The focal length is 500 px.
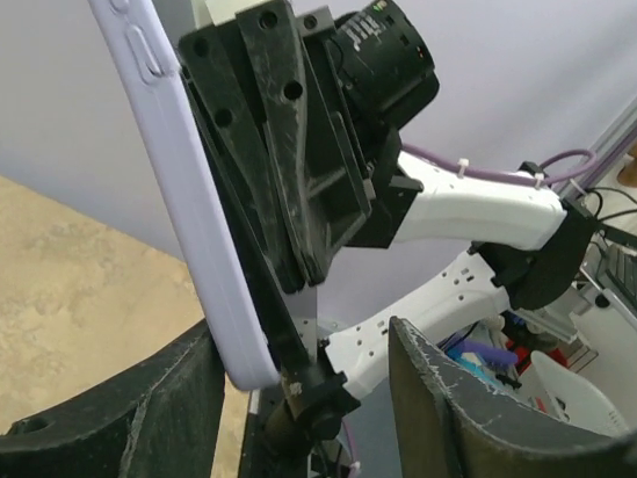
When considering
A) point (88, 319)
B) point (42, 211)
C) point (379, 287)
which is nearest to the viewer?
point (88, 319)

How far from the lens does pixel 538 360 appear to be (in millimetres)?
1180

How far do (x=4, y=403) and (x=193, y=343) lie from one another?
1.531 ft

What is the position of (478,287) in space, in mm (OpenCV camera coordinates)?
(161, 48, 495)

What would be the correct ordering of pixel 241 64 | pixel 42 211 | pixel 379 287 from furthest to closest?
1. pixel 379 287
2. pixel 42 211
3. pixel 241 64

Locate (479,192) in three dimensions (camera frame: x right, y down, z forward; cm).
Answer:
(13.2, -3.8, 40.4)

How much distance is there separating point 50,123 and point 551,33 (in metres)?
0.697

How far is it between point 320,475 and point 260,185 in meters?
0.504

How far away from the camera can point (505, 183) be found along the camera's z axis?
0.429 meters

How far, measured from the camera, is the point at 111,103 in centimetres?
70.3

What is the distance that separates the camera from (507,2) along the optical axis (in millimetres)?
629

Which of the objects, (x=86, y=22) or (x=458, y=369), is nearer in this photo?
(x=458, y=369)

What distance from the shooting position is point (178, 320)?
0.685 metres

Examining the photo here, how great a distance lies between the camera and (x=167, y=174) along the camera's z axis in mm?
110

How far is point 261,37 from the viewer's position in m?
0.197

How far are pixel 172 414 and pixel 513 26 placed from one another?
690mm

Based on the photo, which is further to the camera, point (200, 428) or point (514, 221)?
point (514, 221)

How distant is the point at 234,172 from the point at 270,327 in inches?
2.74

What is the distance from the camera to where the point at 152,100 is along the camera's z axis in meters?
0.106

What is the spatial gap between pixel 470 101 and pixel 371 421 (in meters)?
0.480

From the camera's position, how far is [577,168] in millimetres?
687

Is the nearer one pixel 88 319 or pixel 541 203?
pixel 541 203

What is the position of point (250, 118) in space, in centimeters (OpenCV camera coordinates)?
(-2.6, -4.5, 18.9)
